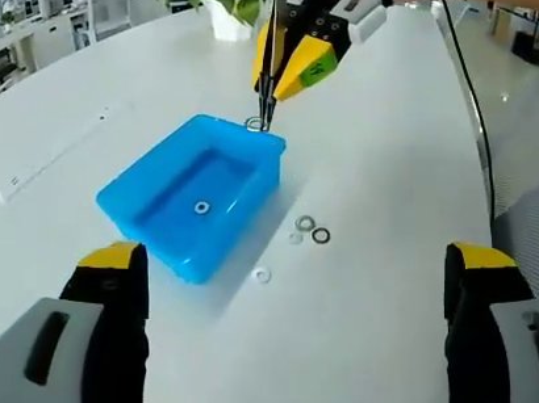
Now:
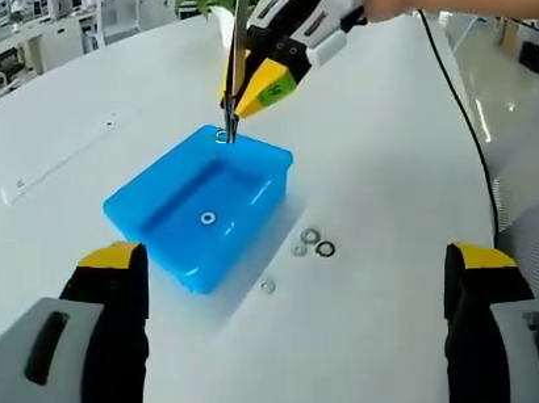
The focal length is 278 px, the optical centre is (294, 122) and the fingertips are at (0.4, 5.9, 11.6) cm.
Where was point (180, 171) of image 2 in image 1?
[173, 161]
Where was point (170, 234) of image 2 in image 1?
[164, 224]
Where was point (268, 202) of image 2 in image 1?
[262, 190]
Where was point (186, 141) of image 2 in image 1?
[177, 131]
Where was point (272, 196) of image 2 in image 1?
[266, 183]
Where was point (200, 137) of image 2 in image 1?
[192, 126]
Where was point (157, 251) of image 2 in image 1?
[151, 242]
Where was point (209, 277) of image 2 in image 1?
[205, 267]
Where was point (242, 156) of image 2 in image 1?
[235, 145]
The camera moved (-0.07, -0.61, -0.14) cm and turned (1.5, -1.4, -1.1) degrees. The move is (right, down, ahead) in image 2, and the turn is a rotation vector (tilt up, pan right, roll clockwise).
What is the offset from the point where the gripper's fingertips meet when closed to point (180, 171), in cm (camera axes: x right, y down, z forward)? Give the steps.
Match in image 1: (173, 161)
Lens distortion: small
Without the rotation = (173, 161) rotated by (-1.5, 1.4, 1.1) degrees = (180, 166)
Shift in y = 166 - 171 = -5 px, too small to triangulate
Depth: about 29.1 cm
Right of the camera: about -12.8 cm
Down from the camera: about 5.5 cm
From the fingertips = (right, down, depth) - fingertips = (-12.8, 5.5, 29.1) - (0.4, 5.9, 11.6) = (-13.2, -0.4, 17.5) cm
Is that point where the fingertips would close? no
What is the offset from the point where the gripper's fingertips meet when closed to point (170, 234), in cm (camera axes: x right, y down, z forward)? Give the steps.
Match in image 1: (164, 224)
Lens distortion: too large to triangulate
Depth: about 24.2 cm
Right of the camera: about -12.4 cm
Down from the camera: about 11.3 cm
From the fingertips = (right, down, depth) - fingertips = (-12.4, 11.3, 24.2) - (0.4, 5.9, 11.6) = (-12.8, 5.4, 12.6) cm
Is that point where the fingertips would close? no
